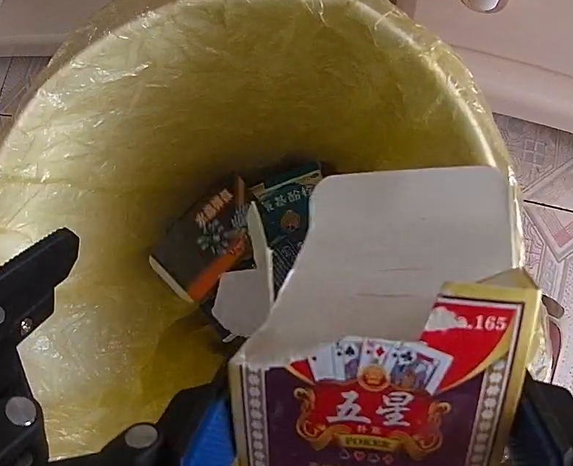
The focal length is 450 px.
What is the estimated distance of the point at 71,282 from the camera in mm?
237

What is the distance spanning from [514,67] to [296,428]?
0.326 m

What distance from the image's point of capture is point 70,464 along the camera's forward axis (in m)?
0.075

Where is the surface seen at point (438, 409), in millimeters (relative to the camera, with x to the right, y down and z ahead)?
(28, 34, 78)

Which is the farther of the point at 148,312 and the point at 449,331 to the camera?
the point at 148,312

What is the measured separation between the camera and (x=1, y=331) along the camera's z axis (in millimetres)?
93

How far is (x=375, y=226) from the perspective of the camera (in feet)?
0.379

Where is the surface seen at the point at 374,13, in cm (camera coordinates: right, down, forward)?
(2.9, -8.0, 14.9)

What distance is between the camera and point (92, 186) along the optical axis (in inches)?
9.71

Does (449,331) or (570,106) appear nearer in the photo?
(449,331)

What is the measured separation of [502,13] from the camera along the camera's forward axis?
0.238m

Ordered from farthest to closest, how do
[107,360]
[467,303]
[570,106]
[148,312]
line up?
[570,106] → [148,312] → [107,360] → [467,303]

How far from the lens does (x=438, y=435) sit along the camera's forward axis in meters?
0.079

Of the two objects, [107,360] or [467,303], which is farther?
[107,360]

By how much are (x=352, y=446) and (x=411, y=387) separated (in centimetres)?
1.9

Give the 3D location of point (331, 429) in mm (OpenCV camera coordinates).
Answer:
(8, 39, 83)

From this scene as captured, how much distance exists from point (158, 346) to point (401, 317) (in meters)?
0.225

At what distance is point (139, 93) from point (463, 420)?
8.06 inches

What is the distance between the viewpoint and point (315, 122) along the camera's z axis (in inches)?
10.86

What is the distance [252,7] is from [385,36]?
0.055m

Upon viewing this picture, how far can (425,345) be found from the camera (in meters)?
0.075

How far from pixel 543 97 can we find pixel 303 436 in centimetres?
33.9

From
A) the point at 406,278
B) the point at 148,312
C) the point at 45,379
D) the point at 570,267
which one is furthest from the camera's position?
the point at 570,267
